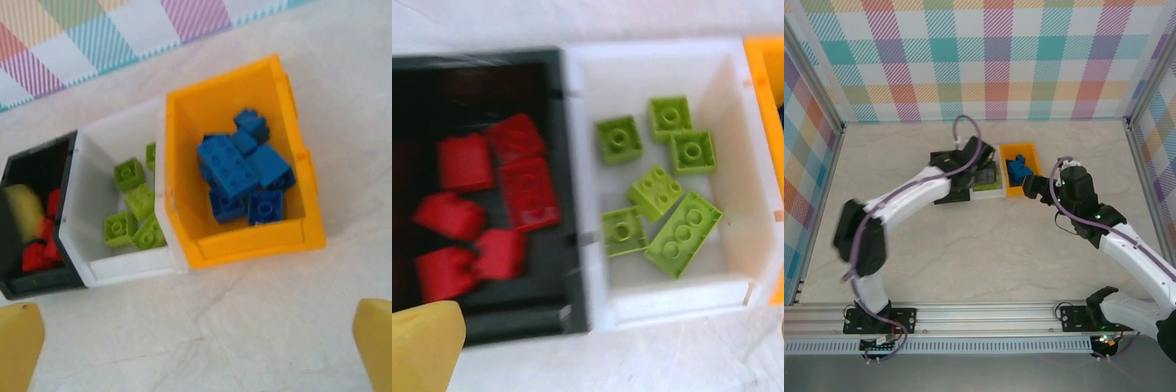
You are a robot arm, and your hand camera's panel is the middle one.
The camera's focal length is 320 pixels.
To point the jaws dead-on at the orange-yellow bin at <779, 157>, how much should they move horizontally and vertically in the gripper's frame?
right by 9.8 cm, up by 0.8 cm
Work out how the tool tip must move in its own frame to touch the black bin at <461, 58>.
left by 9.8 cm, up by 6.3 cm, forward by 14.6 cm
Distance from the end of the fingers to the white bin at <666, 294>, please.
11.8 cm
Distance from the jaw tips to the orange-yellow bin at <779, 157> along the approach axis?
11.9 cm
